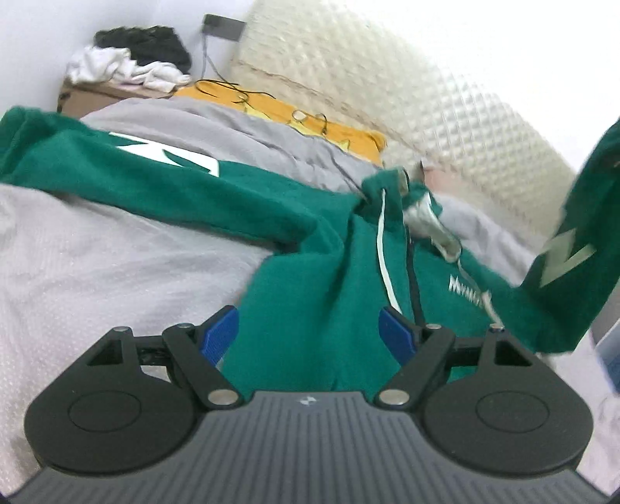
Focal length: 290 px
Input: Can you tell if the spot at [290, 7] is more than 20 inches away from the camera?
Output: yep
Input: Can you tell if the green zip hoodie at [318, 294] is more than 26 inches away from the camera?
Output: nope
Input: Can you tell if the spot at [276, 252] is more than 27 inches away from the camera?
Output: nope
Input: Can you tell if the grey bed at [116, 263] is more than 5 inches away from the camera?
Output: yep
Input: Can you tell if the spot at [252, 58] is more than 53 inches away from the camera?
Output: nope
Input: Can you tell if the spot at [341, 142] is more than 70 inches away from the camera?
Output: nope
